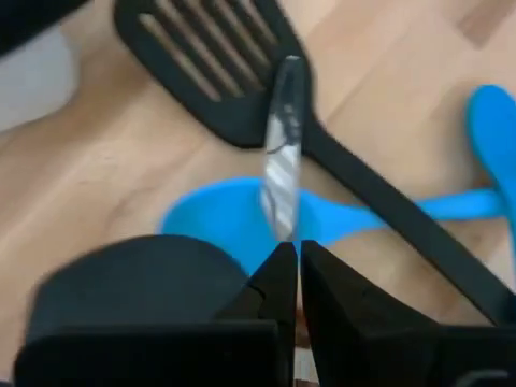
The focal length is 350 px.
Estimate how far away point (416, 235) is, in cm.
19.3
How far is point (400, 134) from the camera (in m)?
0.212
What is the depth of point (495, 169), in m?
0.201
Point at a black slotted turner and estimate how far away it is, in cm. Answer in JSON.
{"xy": [229, 108], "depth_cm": 19.2}
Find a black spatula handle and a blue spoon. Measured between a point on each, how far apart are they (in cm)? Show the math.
Black spatula handle: at (442, 251), depth ~ 19.3 cm
Blue spoon: at (215, 215), depth ~ 17.9 cm
Difference in the image plane ~ 12.6 cm
Depth difference = 19.3 - 17.9 = 1.4 cm
Straight-line distance = sqrt(difference in the image plane**2 + depth difference**2) = sqrt(12.6**2 + 1.4**2) = 12.7 cm
